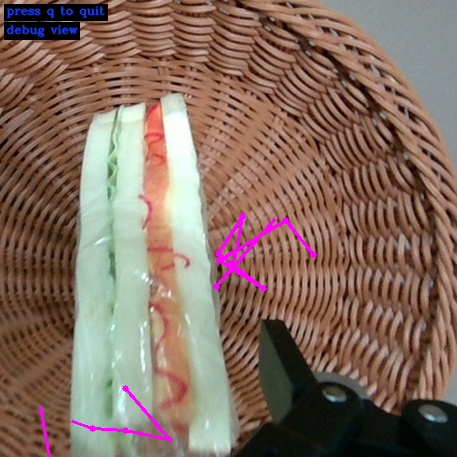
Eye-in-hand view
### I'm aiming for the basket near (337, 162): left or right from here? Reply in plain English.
Right, as far as I can tell.

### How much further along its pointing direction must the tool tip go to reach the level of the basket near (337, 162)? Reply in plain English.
The basket near (337, 162): 0.083 meters.

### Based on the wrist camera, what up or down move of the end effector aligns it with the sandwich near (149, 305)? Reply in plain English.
About 0.011 meters up.

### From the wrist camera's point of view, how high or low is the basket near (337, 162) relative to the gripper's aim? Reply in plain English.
0.048 meters up.

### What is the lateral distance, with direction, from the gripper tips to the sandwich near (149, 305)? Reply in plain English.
From here, 0.008 meters to the right.

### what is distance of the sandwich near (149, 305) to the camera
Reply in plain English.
0.156 meters or so.

